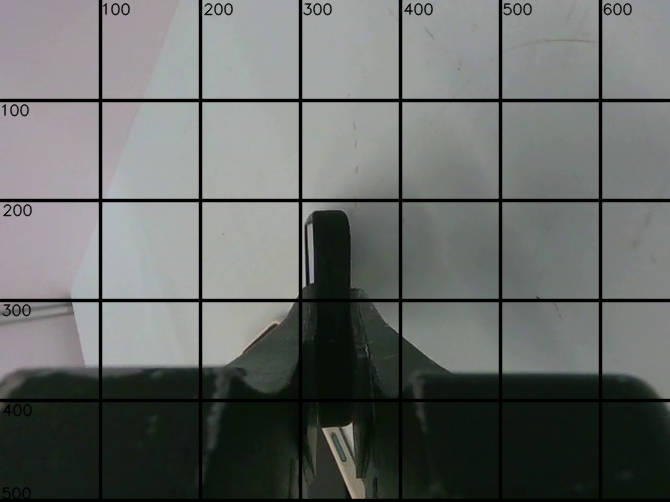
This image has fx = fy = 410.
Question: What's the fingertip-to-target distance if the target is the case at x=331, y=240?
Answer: about 2.2 cm

